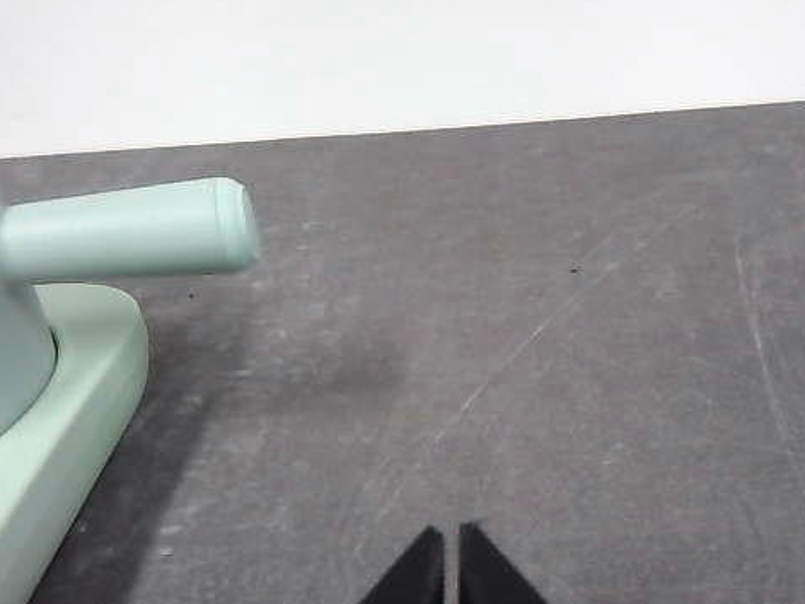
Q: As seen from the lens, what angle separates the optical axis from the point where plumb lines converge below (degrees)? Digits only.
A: 61
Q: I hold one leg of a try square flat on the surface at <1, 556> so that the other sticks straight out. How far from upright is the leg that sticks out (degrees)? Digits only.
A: 84
